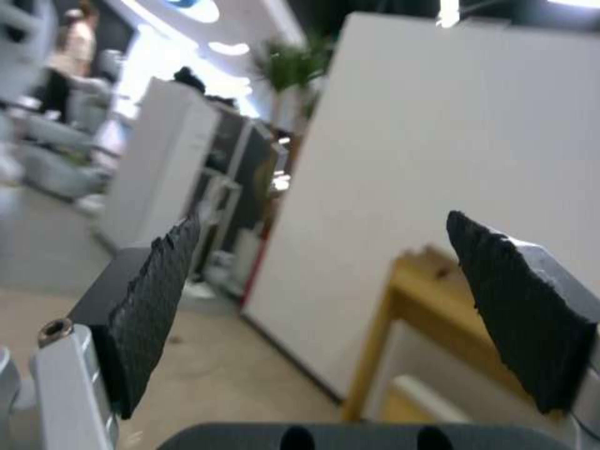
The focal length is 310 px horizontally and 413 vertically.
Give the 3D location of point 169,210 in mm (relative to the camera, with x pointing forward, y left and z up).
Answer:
(2178, 947, 75)

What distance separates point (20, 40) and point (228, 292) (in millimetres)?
1976

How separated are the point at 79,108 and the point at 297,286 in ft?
7.281

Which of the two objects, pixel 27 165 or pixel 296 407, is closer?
pixel 296 407

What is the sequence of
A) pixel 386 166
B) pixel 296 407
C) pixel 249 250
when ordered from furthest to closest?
1. pixel 249 250
2. pixel 386 166
3. pixel 296 407

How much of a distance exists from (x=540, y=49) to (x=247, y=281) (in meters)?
2.428

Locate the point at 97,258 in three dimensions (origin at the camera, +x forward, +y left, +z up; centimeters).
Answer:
(194.3, 131.7, -16.3)

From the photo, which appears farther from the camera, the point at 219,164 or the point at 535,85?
the point at 219,164

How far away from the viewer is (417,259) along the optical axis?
1.511 metres

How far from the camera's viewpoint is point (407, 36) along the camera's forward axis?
2218mm

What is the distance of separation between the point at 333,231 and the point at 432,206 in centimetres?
68.1

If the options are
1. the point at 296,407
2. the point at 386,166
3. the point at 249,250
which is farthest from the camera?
the point at 249,250

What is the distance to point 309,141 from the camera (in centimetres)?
246.7

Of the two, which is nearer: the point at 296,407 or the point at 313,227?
the point at 296,407

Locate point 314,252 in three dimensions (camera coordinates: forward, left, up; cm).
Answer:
(226.7, -9.6, -15.6)

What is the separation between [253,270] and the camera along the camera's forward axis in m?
2.732

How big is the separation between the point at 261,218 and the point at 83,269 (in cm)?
153.8

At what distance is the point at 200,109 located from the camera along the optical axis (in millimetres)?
2156

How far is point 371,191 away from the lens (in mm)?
2140

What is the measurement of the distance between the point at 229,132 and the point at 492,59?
253.0 centimetres

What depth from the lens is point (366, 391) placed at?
5.908 ft

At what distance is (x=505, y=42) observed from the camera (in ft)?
6.185

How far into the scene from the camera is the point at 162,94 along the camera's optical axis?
2180 mm
